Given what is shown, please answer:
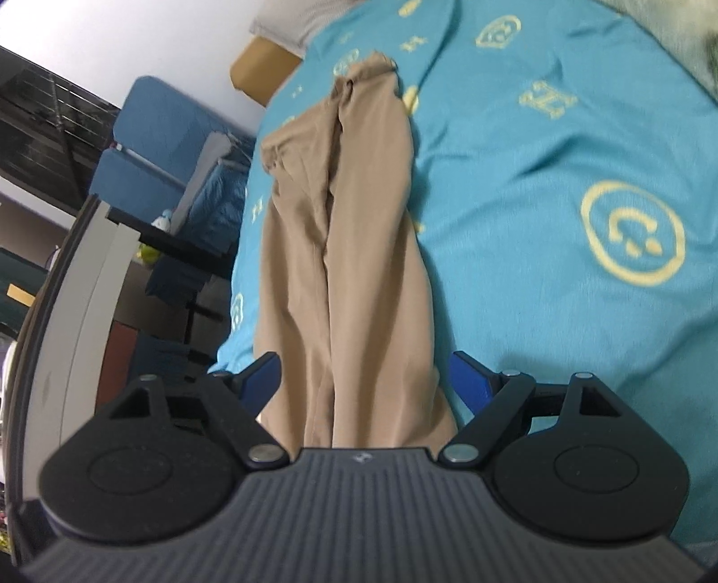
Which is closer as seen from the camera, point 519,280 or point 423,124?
point 519,280

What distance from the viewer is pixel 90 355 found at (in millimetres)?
537

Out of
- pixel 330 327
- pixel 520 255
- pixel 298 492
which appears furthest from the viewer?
pixel 330 327

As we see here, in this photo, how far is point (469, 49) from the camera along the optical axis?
1.184ft

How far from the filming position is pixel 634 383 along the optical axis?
0.121 metres

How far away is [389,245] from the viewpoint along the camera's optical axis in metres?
0.254

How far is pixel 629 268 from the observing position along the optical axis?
0.145 m

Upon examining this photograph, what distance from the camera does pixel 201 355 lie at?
4.409 ft

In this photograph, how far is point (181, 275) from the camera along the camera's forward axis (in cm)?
125.6

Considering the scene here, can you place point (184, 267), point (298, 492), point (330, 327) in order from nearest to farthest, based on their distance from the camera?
point (298, 492)
point (330, 327)
point (184, 267)

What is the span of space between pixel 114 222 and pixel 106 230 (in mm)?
42

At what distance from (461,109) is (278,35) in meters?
0.897

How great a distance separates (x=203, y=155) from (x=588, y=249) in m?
1.410

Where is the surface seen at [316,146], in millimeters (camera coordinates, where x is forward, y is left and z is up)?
(410, 63, 172)

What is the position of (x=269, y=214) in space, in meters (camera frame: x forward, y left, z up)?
(0.438, 0.130, 0.088)

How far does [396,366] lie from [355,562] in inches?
7.30

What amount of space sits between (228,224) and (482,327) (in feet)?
3.747

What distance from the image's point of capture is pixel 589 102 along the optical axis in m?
0.214

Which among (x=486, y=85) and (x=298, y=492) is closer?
(x=298, y=492)

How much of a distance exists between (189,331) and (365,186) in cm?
185.0

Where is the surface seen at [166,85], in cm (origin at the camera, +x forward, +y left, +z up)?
(103.0, 82.3, 79.9)

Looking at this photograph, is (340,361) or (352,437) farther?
(340,361)

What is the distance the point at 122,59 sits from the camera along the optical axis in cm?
86.8
